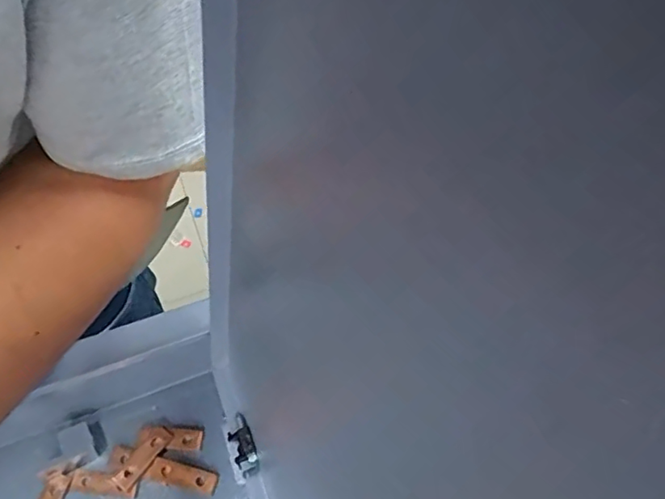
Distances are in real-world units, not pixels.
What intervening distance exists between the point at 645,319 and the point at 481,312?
0.13 meters

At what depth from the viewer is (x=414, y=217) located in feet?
1.52

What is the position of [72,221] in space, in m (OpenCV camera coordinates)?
(-0.131, -0.014, 0.275)

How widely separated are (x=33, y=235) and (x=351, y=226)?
303 mm

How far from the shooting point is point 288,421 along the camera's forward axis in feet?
2.10

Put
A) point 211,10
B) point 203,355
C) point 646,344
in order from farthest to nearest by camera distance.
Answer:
point 203,355 > point 646,344 > point 211,10

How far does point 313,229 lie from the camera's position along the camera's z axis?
55.3cm

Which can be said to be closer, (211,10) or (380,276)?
(211,10)

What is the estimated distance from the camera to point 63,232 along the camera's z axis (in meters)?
0.27

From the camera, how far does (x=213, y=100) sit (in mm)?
222

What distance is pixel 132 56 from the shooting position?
220 mm

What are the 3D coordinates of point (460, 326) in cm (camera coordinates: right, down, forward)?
(11.9, 7.2, 50.7)

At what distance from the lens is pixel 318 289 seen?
0.58m

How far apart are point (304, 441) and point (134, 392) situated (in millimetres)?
209

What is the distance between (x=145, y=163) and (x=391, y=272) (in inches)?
11.64

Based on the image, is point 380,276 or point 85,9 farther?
point 380,276

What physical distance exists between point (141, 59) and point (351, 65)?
0.688 ft

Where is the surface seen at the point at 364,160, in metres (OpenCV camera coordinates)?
(0.027, -0.075, 0.459)

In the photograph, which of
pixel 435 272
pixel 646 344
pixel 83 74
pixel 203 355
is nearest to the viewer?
pixel 83 74

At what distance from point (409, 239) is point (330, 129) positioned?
119mm

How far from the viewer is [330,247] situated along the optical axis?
0.55 metres

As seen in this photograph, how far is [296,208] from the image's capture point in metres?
0.55

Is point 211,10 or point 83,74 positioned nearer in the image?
point 211,10
